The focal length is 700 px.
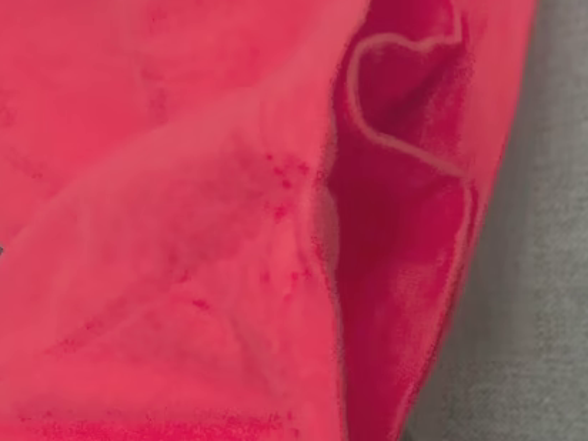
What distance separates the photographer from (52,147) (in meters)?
0.197

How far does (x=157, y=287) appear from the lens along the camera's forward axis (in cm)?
13.1

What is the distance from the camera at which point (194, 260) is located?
12.4 cm

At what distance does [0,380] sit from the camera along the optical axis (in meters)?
0.172

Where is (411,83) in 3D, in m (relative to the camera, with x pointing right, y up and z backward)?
(0.019, 0.021, -0.119)

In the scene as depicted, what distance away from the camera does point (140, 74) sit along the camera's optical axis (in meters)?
0.175

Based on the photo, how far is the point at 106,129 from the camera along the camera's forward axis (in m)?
0.187

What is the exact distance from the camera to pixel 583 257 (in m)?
0.107

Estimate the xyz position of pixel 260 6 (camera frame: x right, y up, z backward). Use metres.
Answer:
(-0.006, 0.042, -0.155)

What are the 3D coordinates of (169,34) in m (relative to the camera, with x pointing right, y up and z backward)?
(-0.027, 0.039, -0.169)

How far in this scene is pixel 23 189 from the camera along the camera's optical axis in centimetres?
19.9

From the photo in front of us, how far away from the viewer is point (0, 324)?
6.78 inches
